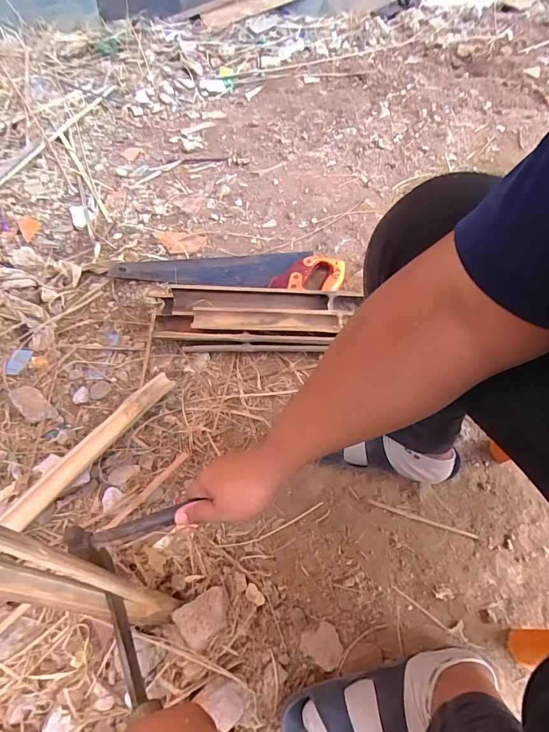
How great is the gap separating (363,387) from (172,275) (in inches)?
26.63

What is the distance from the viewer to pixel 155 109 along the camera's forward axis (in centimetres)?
138.8

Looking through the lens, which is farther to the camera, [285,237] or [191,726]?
[285,237]

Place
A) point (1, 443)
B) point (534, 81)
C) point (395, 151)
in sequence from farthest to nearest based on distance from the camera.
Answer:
1. point (534, 81)
2. point (395, 151)
3. point (1, 443)

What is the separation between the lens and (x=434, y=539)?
2.040 feet

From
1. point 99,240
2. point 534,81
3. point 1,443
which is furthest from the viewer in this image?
point 534,81

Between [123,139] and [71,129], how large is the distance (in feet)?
0.582

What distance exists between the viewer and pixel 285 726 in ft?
1.577

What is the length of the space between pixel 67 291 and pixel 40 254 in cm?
13.6

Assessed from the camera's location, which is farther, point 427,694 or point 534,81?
point 534,81

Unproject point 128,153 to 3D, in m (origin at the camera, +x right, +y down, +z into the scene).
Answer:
(-0.466, -0.679, 1.243)

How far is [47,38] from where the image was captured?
161.9 cm

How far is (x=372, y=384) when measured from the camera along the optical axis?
0.988 ft

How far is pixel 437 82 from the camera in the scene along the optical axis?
151.6 cm

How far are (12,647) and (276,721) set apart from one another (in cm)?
35.9

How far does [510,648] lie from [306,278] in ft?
2.382

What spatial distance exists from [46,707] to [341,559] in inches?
17.02

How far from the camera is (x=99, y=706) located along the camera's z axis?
49.6 cm

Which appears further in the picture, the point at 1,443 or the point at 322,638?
the point at 1,443

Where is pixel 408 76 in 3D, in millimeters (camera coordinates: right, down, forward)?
(537, -1163, 1564)

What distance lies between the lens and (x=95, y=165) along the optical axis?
1.178m

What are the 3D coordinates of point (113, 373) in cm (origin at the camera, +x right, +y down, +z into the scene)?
(-30.9, 1.4, 74.5)

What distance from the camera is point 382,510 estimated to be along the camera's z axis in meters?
0.640
